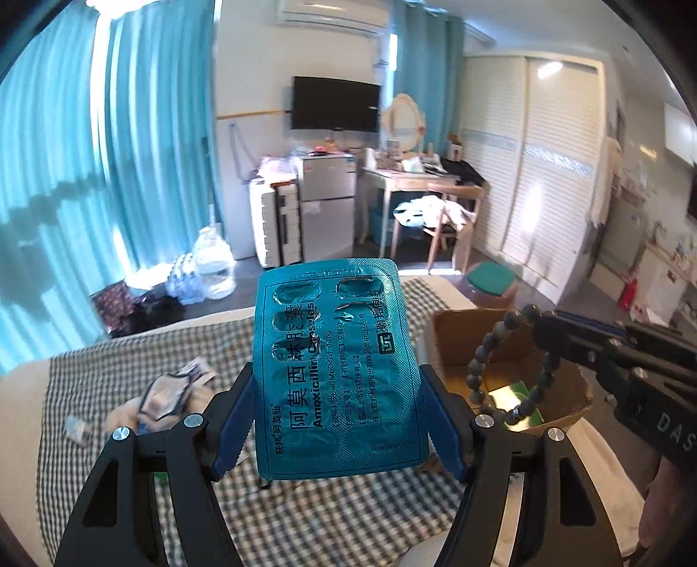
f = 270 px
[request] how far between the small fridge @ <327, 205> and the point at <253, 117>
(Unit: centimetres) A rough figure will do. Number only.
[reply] 88
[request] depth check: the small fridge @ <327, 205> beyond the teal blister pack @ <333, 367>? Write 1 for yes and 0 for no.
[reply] 1
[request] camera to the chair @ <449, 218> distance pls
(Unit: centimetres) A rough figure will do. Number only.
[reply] 161
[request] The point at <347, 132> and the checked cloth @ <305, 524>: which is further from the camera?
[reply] point at <347, 132>
